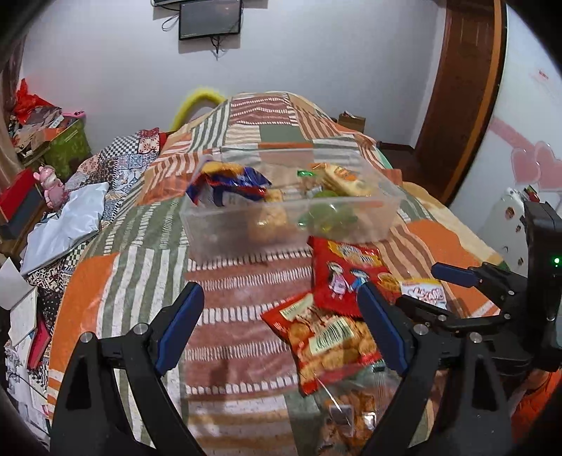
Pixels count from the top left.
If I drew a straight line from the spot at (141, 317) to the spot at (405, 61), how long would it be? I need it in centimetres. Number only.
234.6

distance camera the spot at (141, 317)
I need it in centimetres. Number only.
17.6

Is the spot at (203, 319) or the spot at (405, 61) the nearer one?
spot at (203, 319)

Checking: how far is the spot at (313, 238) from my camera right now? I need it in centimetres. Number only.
24.4

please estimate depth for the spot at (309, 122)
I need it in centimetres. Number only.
57.2

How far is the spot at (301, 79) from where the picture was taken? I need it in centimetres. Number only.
134.2

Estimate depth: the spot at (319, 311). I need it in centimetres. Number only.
15.9

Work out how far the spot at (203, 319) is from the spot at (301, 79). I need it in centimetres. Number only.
167.3

